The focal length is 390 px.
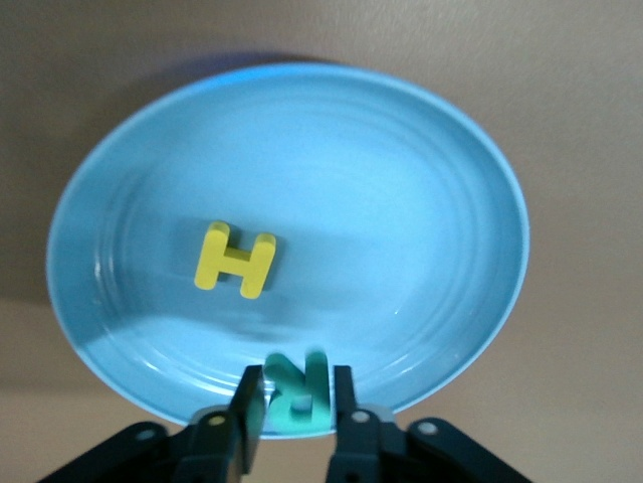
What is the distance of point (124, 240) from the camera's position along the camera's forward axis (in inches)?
6.10

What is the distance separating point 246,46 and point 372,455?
0.13 metres

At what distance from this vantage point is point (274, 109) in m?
0.13

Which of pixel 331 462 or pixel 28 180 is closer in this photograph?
pixel 331 462

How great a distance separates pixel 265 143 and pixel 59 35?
0.235 ft

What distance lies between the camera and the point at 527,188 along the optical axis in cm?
17.7

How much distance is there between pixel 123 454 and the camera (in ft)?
0.33

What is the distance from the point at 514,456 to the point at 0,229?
1.253 feet

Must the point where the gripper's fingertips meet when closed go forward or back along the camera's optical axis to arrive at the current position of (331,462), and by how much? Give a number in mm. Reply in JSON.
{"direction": "back", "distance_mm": 74}

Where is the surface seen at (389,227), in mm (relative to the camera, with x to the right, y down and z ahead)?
(29, -7, 173)

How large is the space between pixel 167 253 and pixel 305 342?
84 millimetres

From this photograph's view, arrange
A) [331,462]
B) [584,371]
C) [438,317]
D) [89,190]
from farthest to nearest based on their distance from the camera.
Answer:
[584,371] > [438,317] > [89,190] > [331,462]

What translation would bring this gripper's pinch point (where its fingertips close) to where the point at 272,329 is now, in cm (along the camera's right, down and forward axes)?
(-1.5, -1.6, 3.3)

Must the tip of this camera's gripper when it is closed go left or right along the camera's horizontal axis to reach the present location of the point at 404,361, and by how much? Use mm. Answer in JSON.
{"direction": "right", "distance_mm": 55}

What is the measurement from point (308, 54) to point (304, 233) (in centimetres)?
7.1

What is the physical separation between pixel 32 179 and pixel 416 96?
5.62 inches

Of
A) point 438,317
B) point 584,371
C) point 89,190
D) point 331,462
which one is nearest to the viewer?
point 331,462

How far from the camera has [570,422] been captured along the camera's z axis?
0.30 m

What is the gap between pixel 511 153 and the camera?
0.17m

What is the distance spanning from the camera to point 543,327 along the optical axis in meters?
0.23

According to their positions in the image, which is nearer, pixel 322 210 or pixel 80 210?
pixel 80 210

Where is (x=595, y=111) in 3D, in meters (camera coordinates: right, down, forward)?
(0.113, -0.055, 0.160)

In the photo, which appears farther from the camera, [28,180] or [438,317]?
[438,317]

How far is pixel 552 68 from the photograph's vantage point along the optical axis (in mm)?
148

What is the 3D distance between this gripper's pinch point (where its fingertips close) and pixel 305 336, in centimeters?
4.0

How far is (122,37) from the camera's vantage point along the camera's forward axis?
0.408 feet

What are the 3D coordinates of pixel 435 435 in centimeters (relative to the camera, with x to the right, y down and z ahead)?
(3.0, 5.2, 10.5)
